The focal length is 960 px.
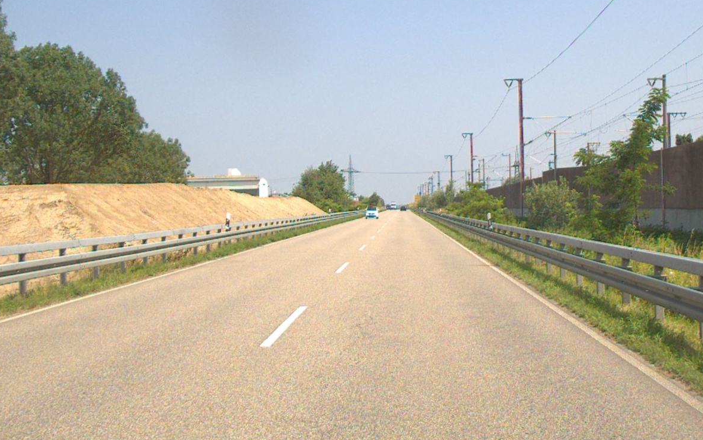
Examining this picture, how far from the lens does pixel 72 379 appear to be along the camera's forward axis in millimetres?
8745

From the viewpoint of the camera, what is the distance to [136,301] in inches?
625

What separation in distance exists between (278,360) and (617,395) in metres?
3.44

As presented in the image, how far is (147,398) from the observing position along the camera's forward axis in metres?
7.93

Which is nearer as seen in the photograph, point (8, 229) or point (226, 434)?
point (226, 434)

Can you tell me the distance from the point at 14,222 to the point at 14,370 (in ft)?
77.0

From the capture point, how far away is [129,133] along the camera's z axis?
215ft

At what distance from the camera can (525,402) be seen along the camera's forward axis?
7580mm

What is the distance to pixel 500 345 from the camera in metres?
10.9

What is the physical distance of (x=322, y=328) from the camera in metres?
12.2

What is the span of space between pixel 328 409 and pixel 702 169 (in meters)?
27.8

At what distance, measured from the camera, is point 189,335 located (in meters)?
11.6

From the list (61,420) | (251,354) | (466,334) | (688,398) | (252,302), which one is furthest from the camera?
(252,302)

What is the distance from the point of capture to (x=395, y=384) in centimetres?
840

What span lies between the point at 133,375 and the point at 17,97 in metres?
35.2

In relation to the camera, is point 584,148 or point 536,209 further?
point 536,209

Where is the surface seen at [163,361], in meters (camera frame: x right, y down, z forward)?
(-1.86, 1.34, 9.76)

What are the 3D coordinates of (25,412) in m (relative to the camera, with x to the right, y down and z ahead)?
(-2.47, 1.39, 7.55)

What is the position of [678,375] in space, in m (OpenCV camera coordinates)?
(2.99, 1.36, 8.66)

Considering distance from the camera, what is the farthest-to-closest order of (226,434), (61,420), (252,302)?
(252,302)
(61,420)
(226,434)

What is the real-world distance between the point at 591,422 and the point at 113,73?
61604 millimetres

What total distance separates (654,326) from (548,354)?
1806 millimetres

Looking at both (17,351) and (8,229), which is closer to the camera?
(17,351)
